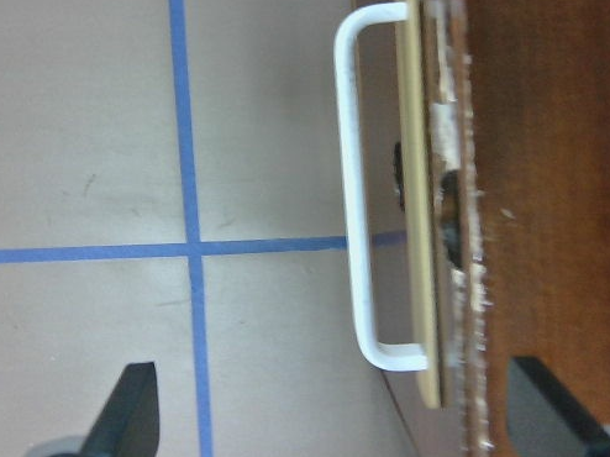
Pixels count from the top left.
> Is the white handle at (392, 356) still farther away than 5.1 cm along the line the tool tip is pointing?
yes
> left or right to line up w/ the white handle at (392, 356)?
right
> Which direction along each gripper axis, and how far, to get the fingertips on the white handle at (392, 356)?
right 3.8 cm, down 4.3 cm, forward 10.4 cm
